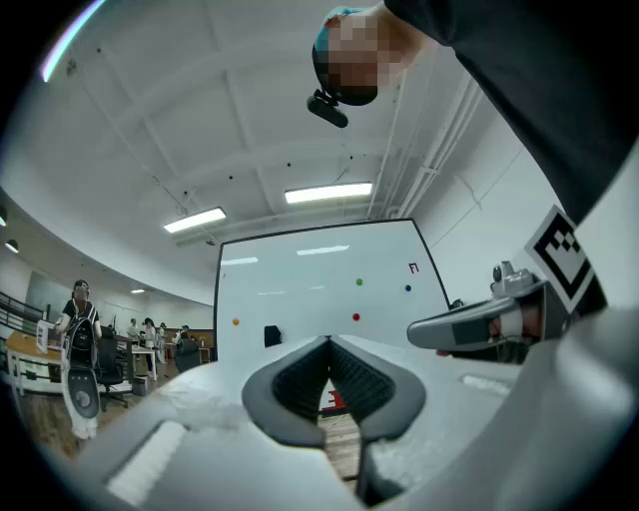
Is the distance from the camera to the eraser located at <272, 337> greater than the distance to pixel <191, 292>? no
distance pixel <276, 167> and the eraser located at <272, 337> Pixel <276, 167> and the eraser located at <272, 337> sit about 2.547 m from each other.
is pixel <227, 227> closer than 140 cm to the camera no
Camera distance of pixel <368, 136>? From the viewpoint of this photo, pixel <368, 136> is 1.869 m away.
